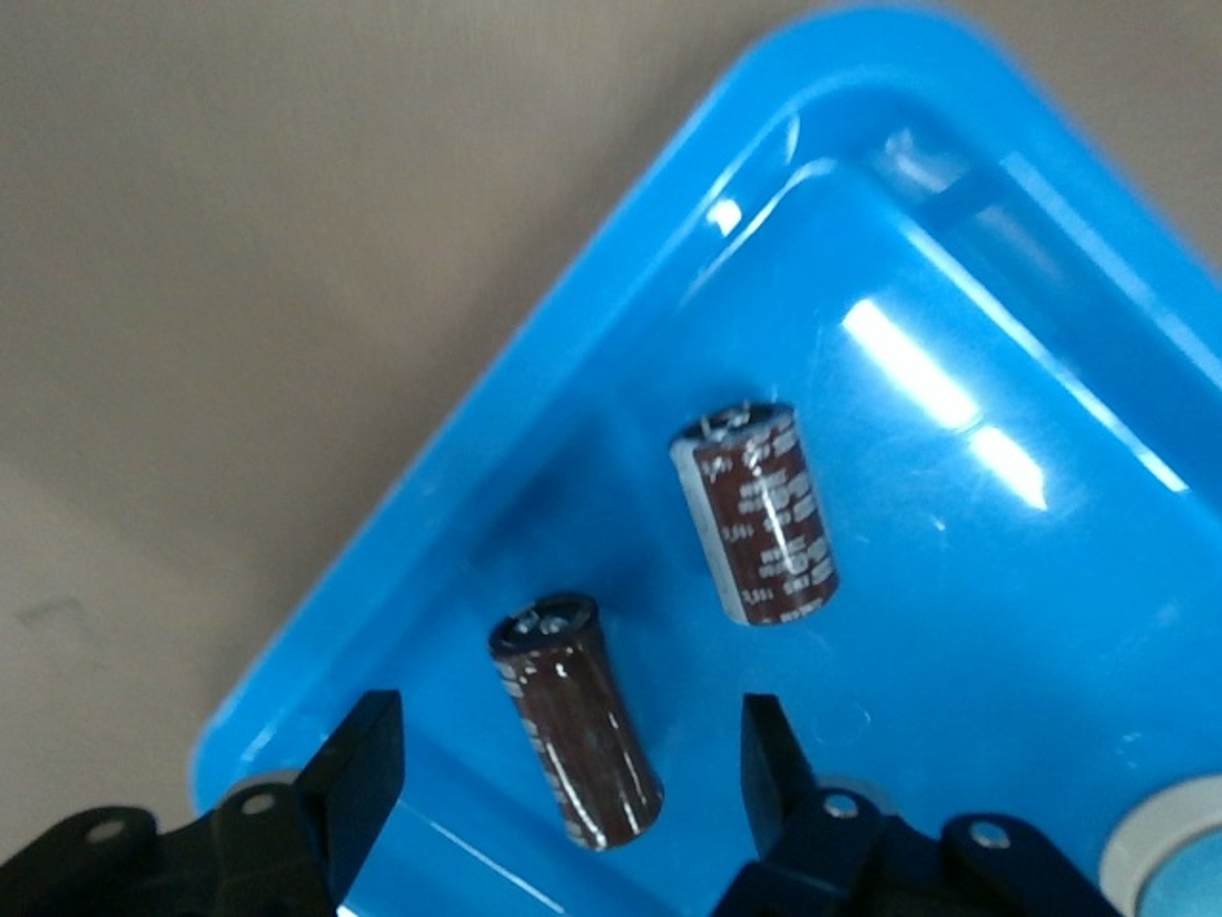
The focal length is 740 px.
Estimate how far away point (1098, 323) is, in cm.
16.0
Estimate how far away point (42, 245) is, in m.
0.182
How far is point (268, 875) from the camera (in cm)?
8.9
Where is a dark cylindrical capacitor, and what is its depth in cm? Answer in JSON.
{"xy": [548, 650], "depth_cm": 17.8}
